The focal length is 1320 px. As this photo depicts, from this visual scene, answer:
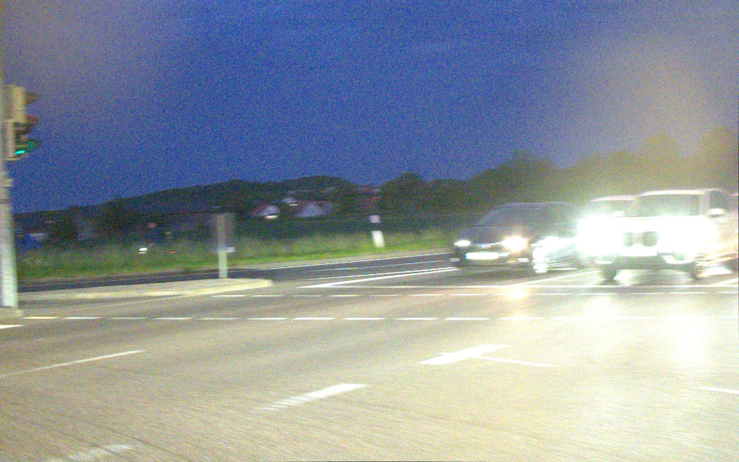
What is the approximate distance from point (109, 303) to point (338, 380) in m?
10.0

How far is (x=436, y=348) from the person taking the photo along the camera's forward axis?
1398 cm

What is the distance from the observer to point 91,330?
16.9 m

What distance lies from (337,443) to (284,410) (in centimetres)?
150

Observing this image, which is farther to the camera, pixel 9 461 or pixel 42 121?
pixel 42 121

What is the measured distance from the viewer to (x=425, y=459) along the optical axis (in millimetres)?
7959

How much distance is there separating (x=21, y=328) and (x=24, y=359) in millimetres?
3557

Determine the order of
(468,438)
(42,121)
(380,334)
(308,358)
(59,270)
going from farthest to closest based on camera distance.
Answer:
(59,270), (42,121), (380,334), (308,358), (468,438)

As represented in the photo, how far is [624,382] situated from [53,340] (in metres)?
7.66

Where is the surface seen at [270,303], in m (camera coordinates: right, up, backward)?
(-1.52, -1.20, -20.64)

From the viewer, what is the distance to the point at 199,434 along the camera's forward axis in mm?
9151

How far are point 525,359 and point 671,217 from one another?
12.1 metres

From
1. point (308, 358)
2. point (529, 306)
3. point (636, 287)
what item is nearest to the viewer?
point (308, 358)

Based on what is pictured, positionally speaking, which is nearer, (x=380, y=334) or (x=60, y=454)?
(x=60, y=454)

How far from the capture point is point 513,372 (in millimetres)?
12039

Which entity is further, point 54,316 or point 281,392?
point 54,316

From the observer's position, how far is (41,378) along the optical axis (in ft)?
41.1

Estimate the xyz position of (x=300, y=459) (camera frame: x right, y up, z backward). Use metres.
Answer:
(-0.41, -1.43, -8.12)

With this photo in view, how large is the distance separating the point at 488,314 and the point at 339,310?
240 cm

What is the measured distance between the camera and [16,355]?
14.5 m

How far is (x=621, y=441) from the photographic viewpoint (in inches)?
331

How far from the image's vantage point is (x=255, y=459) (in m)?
8.14

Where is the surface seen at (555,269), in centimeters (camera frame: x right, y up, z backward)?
(379, -86, -2646)
